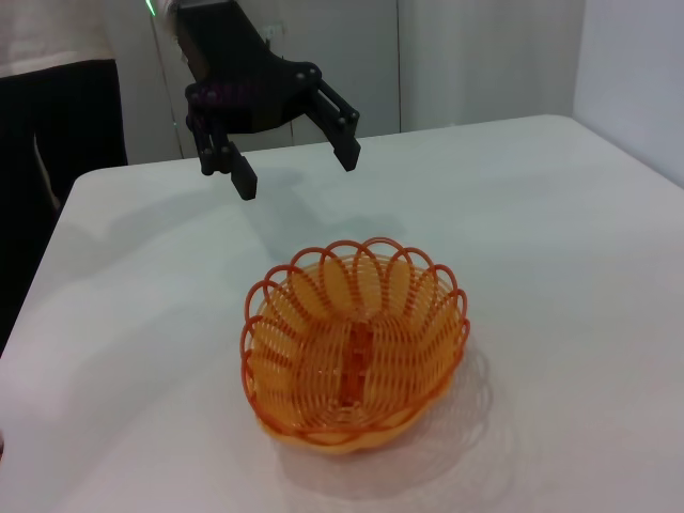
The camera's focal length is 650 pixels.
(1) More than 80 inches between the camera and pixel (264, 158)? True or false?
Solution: false
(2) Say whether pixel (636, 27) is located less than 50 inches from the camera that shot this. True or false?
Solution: true
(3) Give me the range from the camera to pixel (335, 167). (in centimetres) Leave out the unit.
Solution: 74.4
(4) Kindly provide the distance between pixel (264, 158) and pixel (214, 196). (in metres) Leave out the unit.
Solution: 0.108
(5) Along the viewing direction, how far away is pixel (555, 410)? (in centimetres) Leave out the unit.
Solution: 40.3
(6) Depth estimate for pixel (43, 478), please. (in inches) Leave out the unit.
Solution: 14.5
